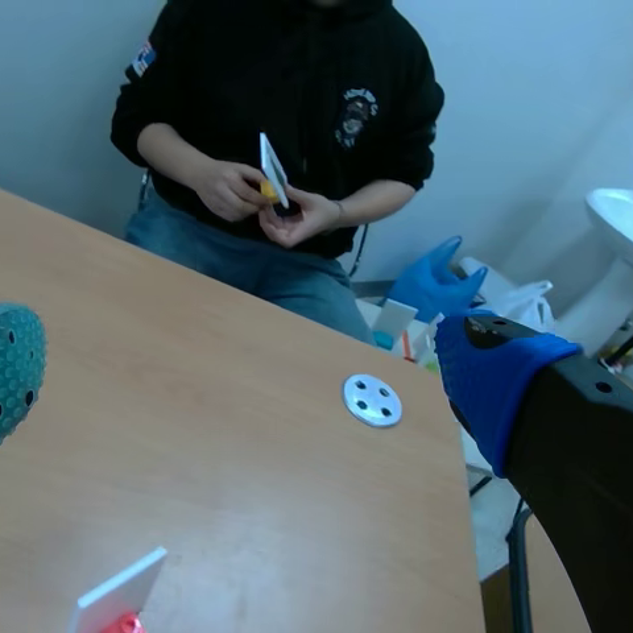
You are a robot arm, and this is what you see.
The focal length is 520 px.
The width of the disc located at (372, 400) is 7.6 cm.
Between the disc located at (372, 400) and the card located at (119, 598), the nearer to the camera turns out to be the card.
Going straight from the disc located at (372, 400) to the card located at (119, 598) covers 36.3 cm.
